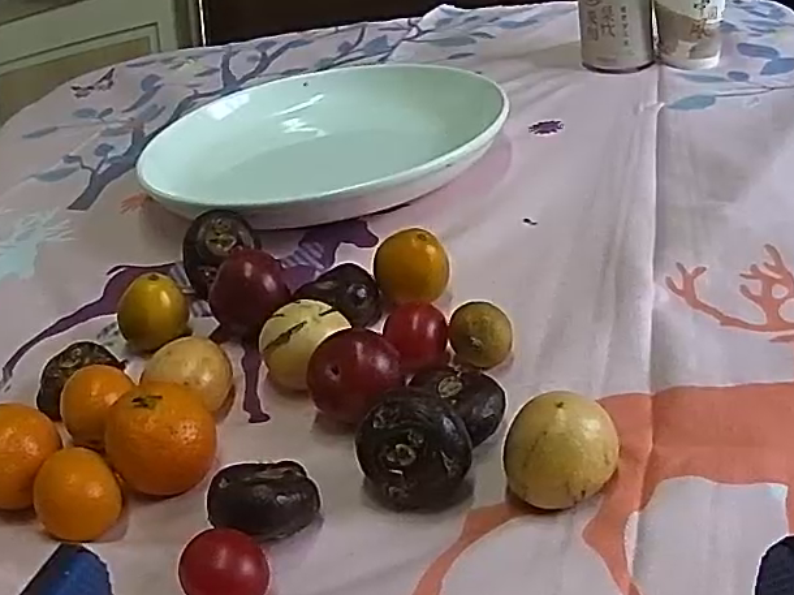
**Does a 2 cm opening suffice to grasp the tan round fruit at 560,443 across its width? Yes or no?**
no

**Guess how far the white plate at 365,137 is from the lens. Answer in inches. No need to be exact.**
The depth is 23 in.

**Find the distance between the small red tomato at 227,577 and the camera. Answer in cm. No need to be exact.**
Looks like 24 cm.

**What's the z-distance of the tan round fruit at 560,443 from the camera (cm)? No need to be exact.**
About 27 cm from the camera.

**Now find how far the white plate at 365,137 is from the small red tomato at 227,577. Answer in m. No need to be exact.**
About 0.41 m.

